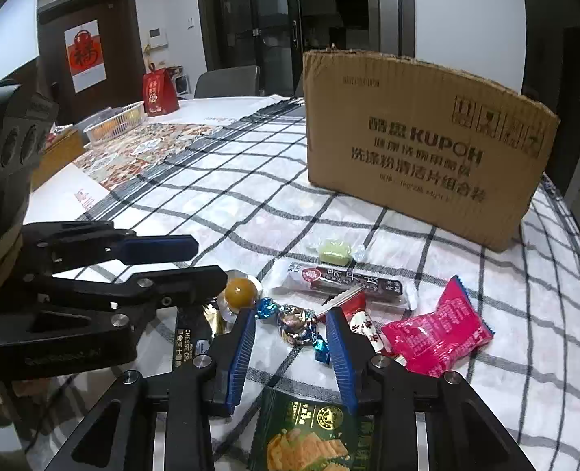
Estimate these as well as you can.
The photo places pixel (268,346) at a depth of 5.9 in.
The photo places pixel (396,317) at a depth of 6.2 in.
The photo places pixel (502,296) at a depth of 6.0 in.
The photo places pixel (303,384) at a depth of 5.1 in.
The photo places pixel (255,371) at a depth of 5.4 in.
